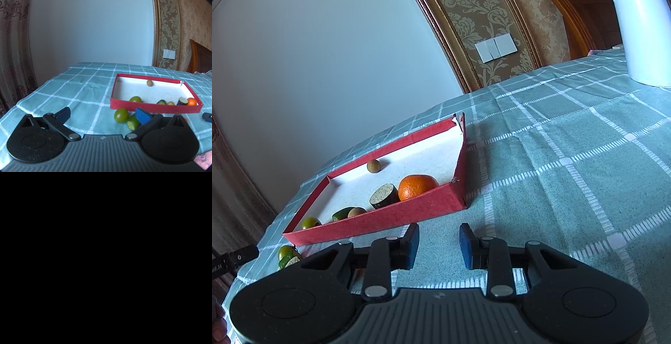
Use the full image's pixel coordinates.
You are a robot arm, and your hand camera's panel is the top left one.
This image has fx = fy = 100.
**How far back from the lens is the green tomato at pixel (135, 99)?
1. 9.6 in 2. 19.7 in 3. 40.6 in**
1

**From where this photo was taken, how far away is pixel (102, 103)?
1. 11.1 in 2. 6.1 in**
1

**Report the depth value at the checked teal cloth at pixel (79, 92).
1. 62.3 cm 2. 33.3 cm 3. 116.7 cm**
2

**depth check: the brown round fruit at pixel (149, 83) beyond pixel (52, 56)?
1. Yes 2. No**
2

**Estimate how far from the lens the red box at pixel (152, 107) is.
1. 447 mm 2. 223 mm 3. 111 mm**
2

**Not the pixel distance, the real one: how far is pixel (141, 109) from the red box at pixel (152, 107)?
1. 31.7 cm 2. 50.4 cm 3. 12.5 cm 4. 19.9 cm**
3

